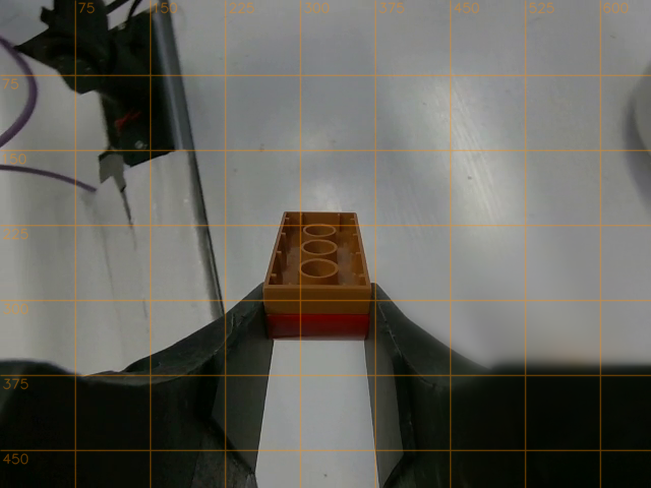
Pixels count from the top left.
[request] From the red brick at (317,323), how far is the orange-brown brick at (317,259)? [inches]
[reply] 0.9
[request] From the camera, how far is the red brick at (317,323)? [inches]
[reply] 4.8
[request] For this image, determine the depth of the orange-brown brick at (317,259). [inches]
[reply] 5.2
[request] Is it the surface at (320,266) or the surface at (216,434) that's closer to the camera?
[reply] surface at (216,434)
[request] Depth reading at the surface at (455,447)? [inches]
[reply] 1.8
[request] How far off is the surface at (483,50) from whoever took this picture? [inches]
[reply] 15.1
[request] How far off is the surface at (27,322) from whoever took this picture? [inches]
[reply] 20.8
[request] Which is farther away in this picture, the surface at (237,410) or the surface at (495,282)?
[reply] surface at (495,282)
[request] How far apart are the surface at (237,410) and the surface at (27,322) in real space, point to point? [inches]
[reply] 23.2
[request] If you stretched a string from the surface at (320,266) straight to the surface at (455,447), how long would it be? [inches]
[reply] 3.5
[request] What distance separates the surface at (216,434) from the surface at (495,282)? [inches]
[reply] 12.8
